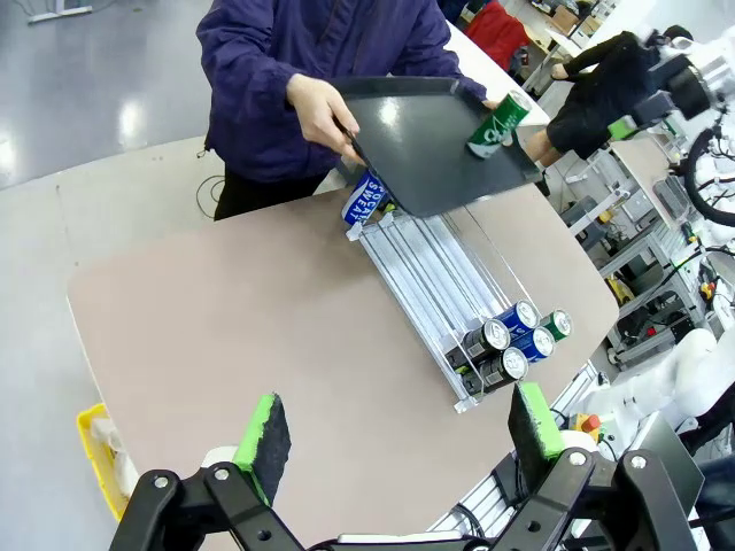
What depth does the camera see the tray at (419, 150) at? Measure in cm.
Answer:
approximately 65.6 centimetres
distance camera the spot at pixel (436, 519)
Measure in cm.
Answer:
approximately 56.6 centimetres
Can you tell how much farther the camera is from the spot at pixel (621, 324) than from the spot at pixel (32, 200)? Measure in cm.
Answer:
approximately 99.3 centimetres
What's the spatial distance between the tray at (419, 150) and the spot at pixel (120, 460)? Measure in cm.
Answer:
approximately 121.7 centimetres
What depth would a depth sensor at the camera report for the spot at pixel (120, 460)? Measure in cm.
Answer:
approximately 105.1 centimetres
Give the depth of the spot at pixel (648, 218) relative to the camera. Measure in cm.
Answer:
approximately 285.5 centimetres
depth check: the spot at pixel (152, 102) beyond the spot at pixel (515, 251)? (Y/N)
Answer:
Y
